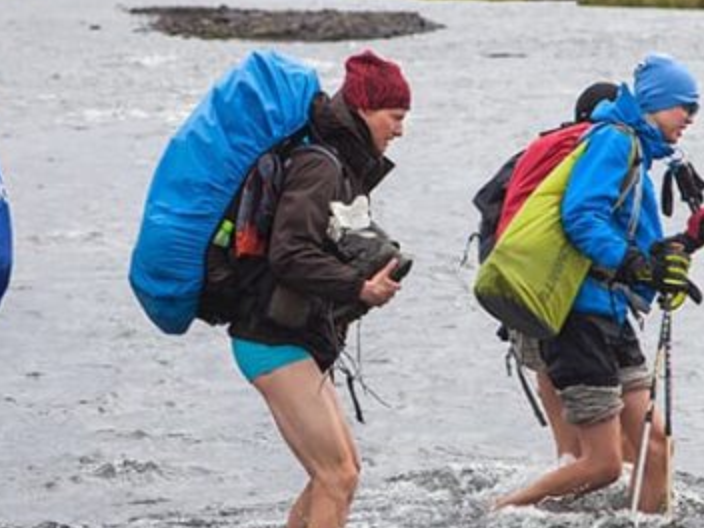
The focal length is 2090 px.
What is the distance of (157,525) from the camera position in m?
12.6

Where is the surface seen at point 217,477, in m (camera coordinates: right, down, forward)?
(-0.89, 1.40, 13.79)

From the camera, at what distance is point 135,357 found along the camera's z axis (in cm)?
1812

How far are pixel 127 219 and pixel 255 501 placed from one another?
46.3ft

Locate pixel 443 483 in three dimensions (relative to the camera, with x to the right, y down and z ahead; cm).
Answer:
(58, 140, 1335)

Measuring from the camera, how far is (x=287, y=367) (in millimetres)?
9995

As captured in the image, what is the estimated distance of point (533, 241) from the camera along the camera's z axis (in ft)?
35.8

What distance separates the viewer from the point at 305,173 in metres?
9.64

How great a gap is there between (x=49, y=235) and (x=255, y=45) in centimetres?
3800

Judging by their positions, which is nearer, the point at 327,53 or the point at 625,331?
the point at 625,331

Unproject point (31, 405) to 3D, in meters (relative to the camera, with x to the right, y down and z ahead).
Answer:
(-2.49, 1.09, 16.22)

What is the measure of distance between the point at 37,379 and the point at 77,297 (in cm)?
401

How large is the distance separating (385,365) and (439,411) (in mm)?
2012

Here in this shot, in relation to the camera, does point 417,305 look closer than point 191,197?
No

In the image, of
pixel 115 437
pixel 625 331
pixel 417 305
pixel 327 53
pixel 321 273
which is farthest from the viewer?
pixel 327 53

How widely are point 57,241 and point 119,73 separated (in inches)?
1108

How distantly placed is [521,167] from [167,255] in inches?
101

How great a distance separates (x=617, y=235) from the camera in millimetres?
10778

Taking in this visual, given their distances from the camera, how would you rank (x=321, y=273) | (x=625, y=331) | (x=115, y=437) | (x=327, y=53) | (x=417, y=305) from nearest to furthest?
(x=321, y=273) → (x=625, y=331) → (x=115, y=437) → (x=417, y=305) → (x=327, y=53)

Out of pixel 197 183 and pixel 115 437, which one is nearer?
pixel 197 183

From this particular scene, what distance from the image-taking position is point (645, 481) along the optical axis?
12.1m

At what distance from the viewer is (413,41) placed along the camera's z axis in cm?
6652

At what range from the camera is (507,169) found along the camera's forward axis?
1219 cm
